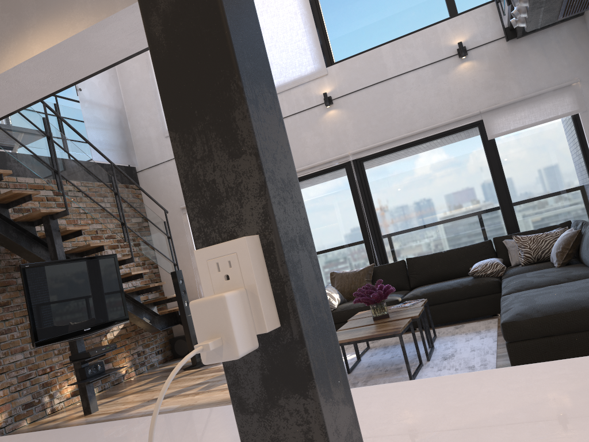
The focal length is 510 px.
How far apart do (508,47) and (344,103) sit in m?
1.99

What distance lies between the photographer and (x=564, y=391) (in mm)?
694

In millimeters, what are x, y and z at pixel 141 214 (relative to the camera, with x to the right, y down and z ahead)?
(-1835, -173, 6107)

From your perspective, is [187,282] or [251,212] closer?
[251,212]

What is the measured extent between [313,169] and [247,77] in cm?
621

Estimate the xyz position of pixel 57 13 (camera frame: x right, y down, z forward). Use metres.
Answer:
(-1.11, -1.01, 2.39)

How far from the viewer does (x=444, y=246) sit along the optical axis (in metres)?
6.22

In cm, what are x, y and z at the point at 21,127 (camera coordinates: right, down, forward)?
(-260, -96, 485)

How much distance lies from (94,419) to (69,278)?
1343 millimetres

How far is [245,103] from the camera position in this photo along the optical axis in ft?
1.72

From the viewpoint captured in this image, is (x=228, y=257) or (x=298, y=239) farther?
(x=298, y=239)

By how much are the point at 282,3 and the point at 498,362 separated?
17.7 feet

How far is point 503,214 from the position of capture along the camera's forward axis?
19.5 ft

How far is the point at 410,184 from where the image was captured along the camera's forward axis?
250 inches

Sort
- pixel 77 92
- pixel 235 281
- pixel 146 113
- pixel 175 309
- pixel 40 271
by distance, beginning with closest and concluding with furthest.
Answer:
pixel 235 281, pixel 40 271, pixel 175 309, pixel 77 92, pixel 146 113

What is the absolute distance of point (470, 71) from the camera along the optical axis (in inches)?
235

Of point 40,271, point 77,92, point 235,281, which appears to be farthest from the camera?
point 77,92

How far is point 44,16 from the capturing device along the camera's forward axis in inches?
95.1

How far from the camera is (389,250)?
647 centimetres

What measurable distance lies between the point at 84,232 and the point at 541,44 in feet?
19.3

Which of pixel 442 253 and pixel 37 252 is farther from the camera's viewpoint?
pixel 442 253

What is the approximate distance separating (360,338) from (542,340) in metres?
1.15

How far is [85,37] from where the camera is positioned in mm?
2399
